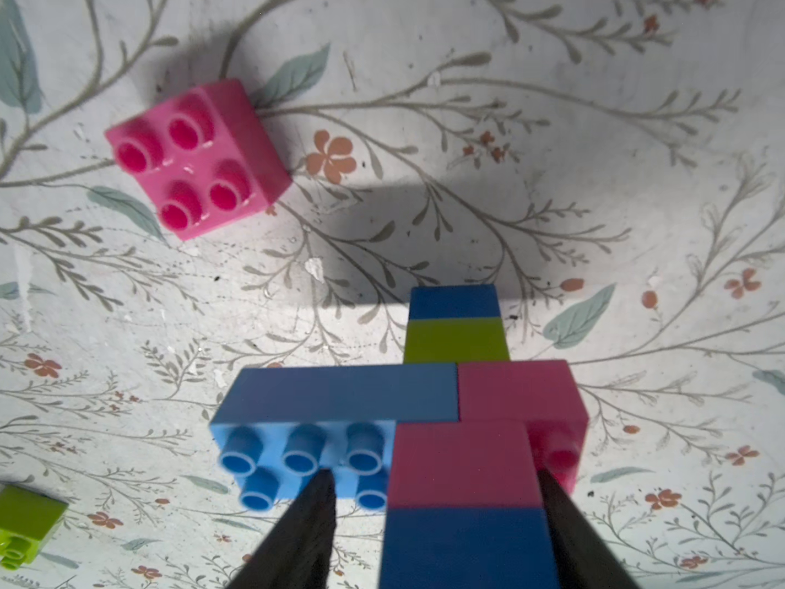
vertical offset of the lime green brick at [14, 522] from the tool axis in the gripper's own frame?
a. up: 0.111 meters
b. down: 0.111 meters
b.
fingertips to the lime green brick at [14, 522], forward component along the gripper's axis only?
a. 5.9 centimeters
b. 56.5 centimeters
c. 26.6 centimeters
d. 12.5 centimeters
a.
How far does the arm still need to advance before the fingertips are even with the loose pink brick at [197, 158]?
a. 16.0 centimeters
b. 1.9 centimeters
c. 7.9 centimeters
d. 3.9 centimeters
d.
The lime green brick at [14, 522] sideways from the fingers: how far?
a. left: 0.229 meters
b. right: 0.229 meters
a.
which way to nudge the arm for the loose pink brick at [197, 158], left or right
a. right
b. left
b.
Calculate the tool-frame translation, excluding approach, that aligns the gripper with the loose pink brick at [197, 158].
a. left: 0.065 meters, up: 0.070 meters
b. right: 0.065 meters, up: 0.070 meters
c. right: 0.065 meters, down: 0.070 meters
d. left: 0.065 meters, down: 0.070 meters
a.
